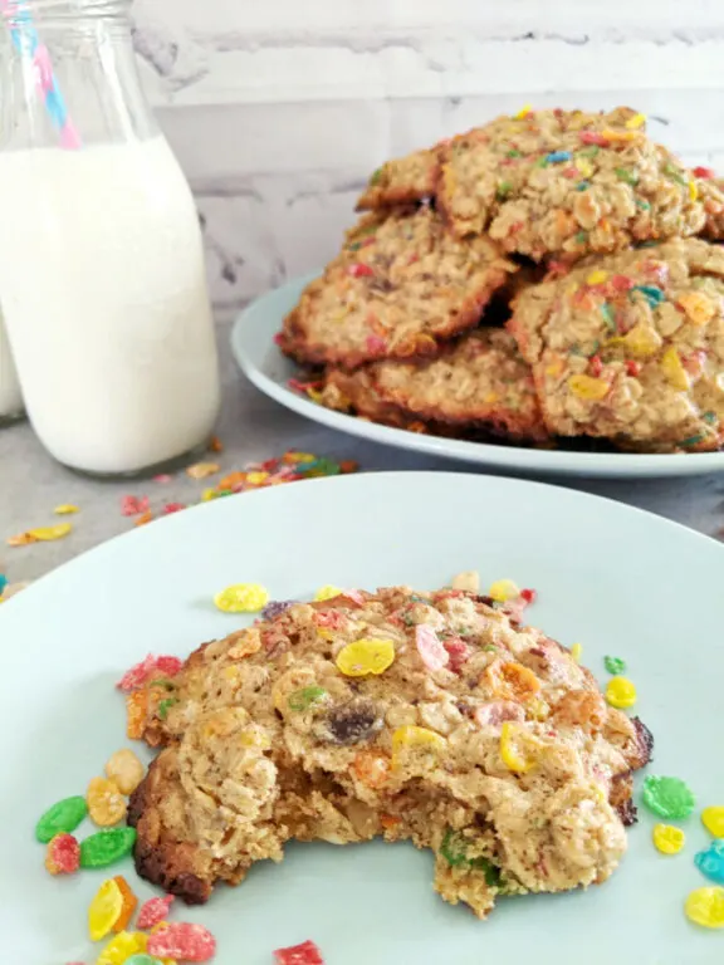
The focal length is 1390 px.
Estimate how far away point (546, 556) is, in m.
0.291
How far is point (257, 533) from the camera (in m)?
0.301
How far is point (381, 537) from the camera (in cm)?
30.0
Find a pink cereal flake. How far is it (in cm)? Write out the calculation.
Pixel: (182, 943)
Edges: (148, 941), (215, 943)
Span in pixels = √((215 - 148)² + (943 - 941)²) = 67 px
Actual span ≈ 1.0 cm
Depth = focal length · actual span / span in pixels = 1390 · 1.0 / 67 = 20.7 cm
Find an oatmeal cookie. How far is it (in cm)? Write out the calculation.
Pixel: (390, 749)
Edges: (148, 738), (646, 753)
Span in pixels = √((646 - 148)² + (753 - 738)²) = 498 px
Actual span ≈ 8.3 cm
Depth = focal length · actual span / span in pixels = 1390 · 8.3 / 498 = 23.2 cm
